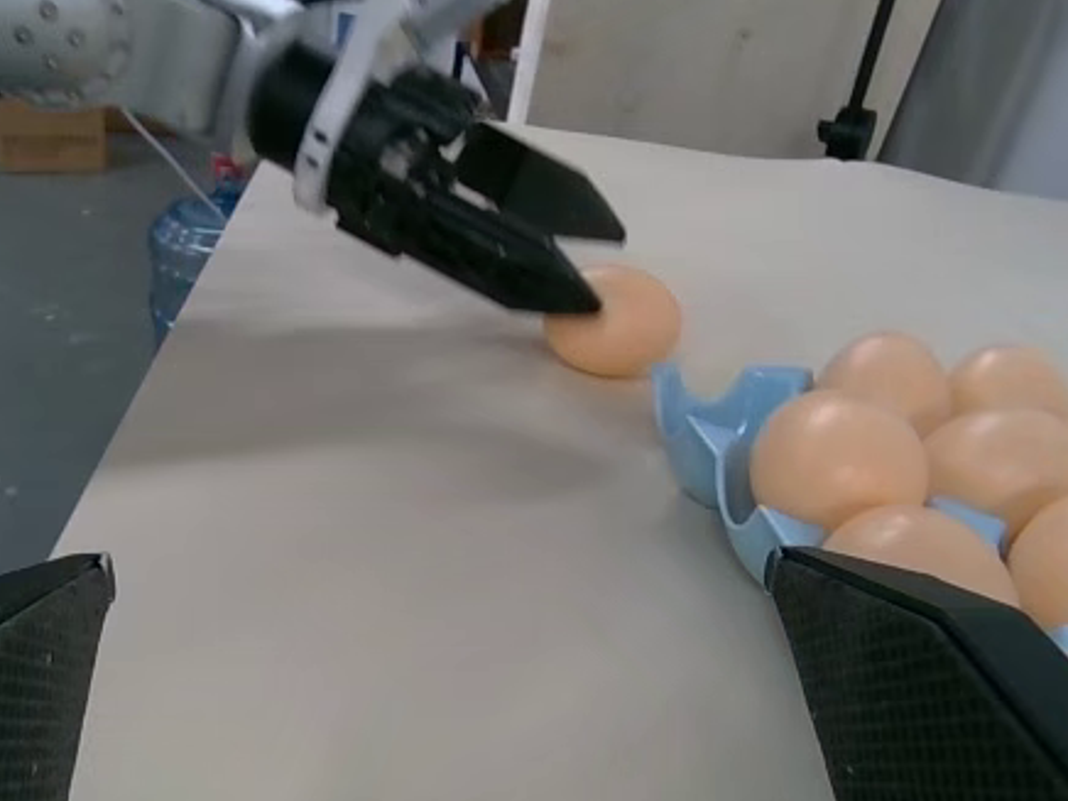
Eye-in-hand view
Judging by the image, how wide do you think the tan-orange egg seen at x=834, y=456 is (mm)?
43
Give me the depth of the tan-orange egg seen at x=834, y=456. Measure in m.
0.239
